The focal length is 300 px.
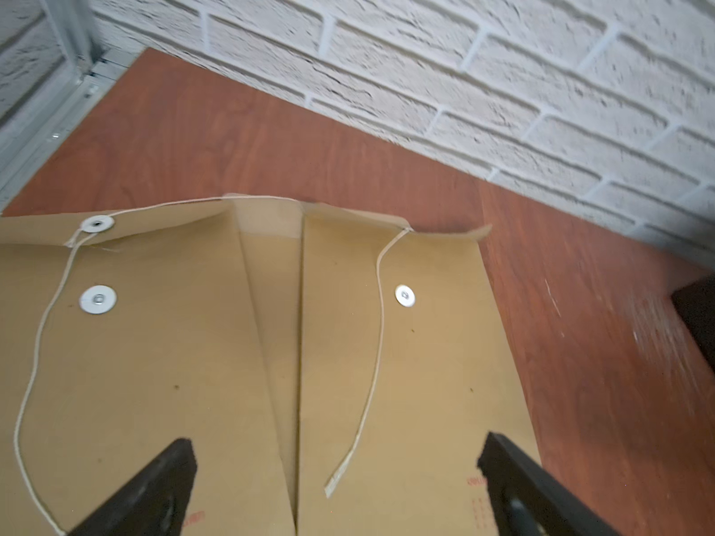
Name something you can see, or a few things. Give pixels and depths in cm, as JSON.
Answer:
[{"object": "flat brown paper file bag", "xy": [430, 362], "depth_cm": 31.9}]

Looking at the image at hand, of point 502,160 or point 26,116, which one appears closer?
point 26,116

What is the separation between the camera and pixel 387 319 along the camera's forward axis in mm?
326

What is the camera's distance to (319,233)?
0.35 meters

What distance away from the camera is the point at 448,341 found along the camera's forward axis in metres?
0.34

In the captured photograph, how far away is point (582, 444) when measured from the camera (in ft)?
1.09

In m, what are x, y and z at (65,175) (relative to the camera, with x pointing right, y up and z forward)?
(-0.292, 0.087, 0.289)

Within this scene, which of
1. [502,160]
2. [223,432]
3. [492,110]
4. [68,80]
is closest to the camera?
[223,432]

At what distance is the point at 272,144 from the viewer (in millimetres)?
398

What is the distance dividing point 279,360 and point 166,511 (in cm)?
19.7

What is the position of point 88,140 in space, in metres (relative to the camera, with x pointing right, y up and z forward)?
(-0.291, 0.129, 0.314)

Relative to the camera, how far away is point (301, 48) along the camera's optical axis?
1.315ft

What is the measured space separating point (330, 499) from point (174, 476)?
195 mm

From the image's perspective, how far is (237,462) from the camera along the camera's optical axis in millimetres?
224

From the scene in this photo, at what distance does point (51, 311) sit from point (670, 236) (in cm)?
90.0

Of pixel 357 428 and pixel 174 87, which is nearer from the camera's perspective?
pixel 357 428

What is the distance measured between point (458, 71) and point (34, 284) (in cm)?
50.8

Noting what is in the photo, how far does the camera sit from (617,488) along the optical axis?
0.32 metres
